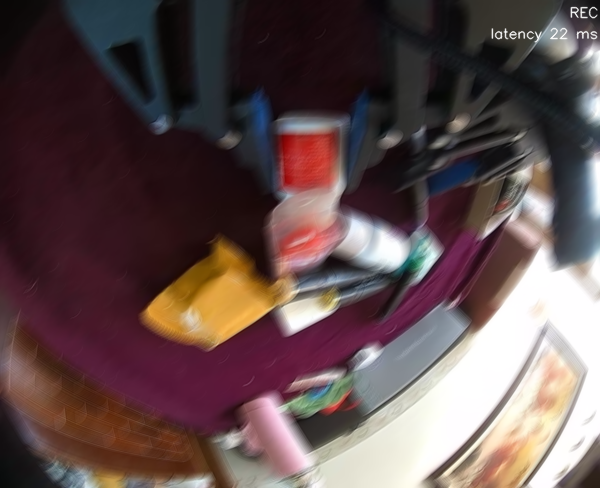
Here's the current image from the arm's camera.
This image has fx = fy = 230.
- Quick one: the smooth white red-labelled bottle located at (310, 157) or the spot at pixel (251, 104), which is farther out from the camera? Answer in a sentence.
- From the camera's viewpoint, the farther of the spot at pixel (251, 104) and the smooth white red-labelled bottle located at (310, 157) is the smooth white red-labelled bottle located at (310, 157).
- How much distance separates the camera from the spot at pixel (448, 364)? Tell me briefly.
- The spot at pixel (448, 364) sits 138.9 centimetres from the camera.
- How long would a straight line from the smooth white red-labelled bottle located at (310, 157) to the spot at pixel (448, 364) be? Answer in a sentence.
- The segment joining the smooth white red-labelled bottle located at (310, 157) and the spot at pixel (448, 364) has a length of 195.0 centimetres.
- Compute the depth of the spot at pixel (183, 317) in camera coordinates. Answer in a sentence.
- The spot at pixel (183, 317) lies at roughly 11.9 centimetres from the camera.
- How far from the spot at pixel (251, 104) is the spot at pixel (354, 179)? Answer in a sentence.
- Taking depth into account, the spot at pixel (354, 179) and the spot at pixel (251, 104) are 5.9 centimetres apart.
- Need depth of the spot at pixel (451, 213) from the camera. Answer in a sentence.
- Along the camera's viewing axis, the spot at pixel (451, 213) is 26.8 centimetres out.
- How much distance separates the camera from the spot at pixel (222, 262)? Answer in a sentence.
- The depth at the spot at pixel (222, 262) is 11.7 centimetres.
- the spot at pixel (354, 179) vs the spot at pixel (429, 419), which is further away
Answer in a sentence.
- As for the spot at pixel (354, 179) and the spot at pixel (429, 419), the farther away is the spot at pixel (429, 419).
